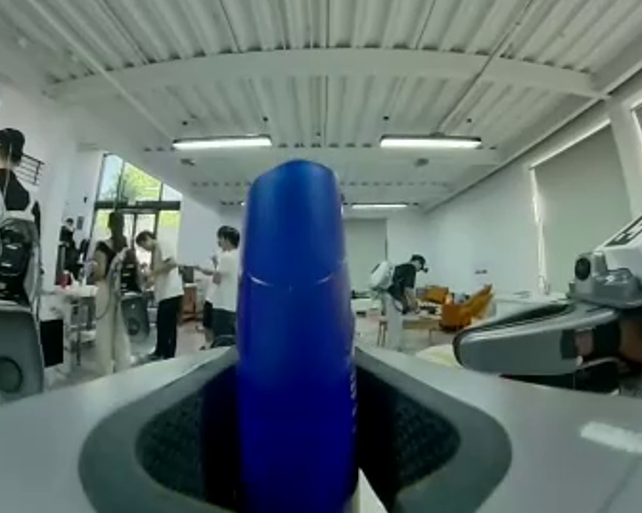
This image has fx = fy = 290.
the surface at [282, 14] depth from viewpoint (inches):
60.7
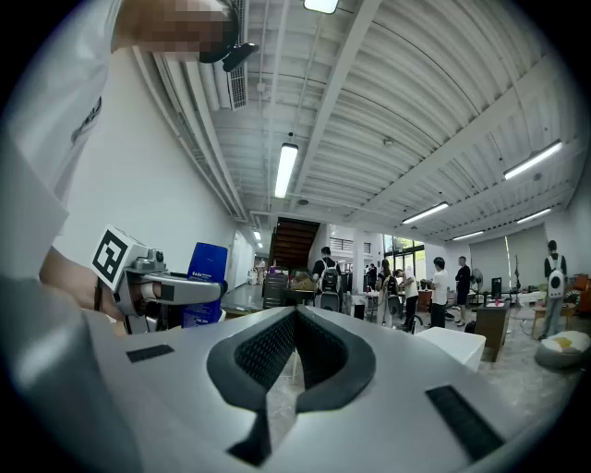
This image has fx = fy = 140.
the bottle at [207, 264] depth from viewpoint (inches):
7.0
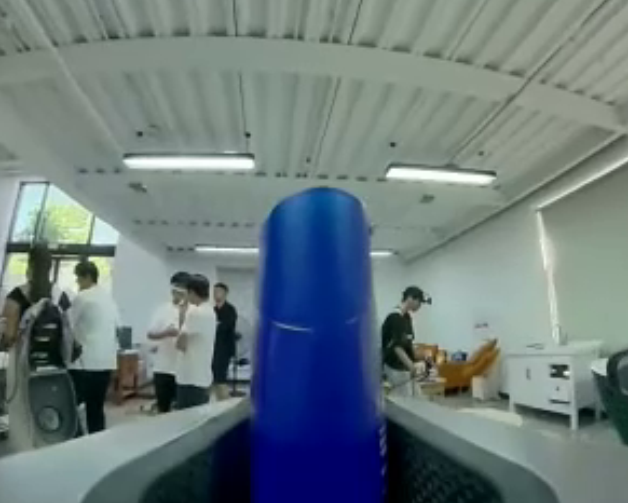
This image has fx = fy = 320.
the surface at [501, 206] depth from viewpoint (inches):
162.4
